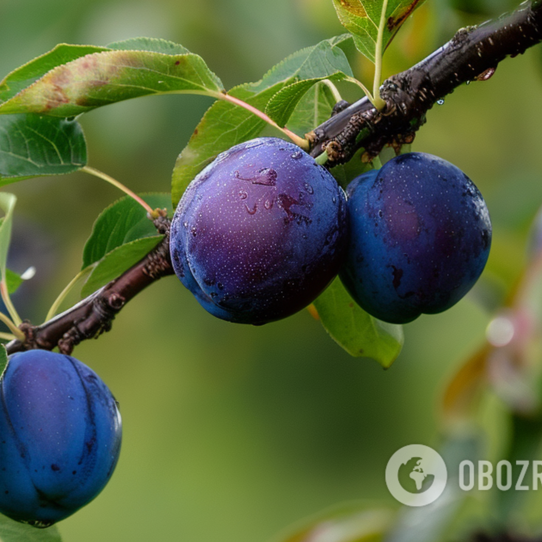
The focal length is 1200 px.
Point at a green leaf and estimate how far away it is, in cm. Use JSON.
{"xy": [111, 80], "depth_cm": 29.1}
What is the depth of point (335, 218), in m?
0.28
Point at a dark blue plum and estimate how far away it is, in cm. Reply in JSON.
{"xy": [259, 233], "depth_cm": 26.7}
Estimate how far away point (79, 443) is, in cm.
30.8
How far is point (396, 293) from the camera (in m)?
0.28
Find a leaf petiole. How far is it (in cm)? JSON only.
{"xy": [261, 116], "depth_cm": 30.2}
